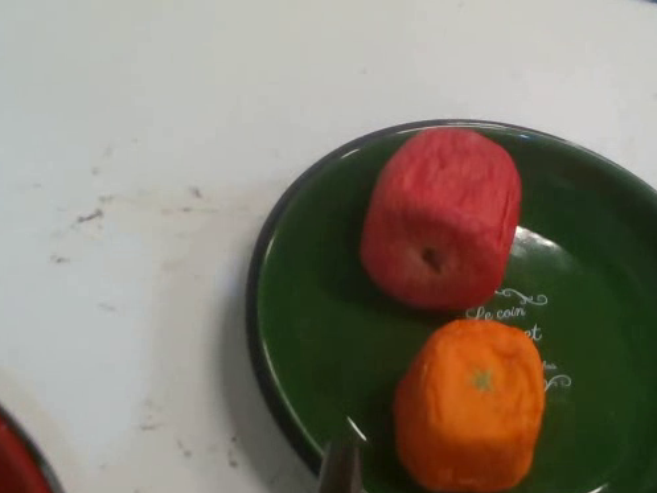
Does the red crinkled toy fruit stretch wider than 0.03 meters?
yes
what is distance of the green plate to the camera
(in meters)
0.387 meters
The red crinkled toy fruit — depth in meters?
0.322 meters
